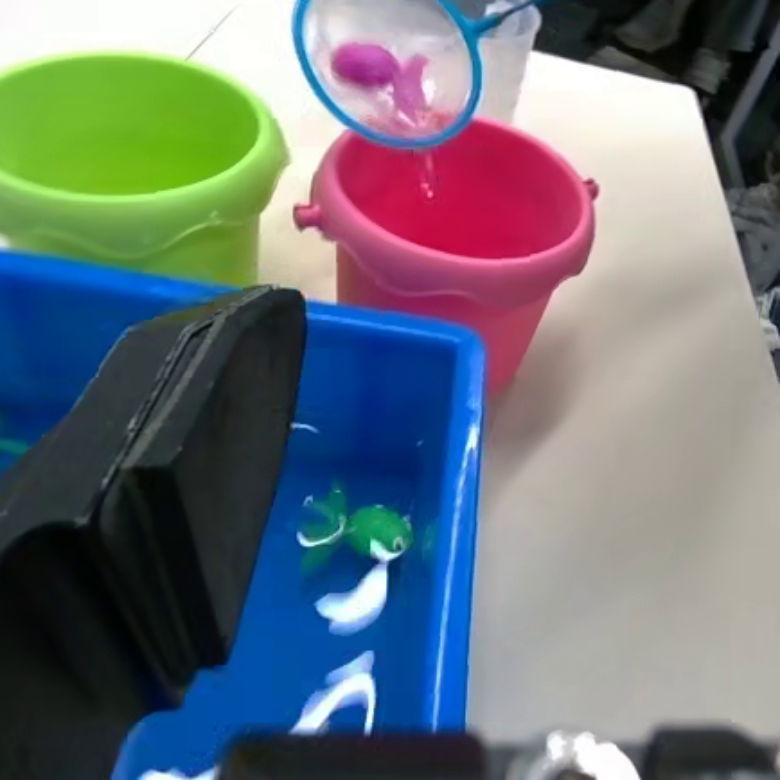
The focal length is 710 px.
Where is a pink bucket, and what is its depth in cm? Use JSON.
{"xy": [462, 232], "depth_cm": 34.1}
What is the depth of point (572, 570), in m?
0.28
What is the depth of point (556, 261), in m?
0.28
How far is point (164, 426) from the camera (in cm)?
6.1
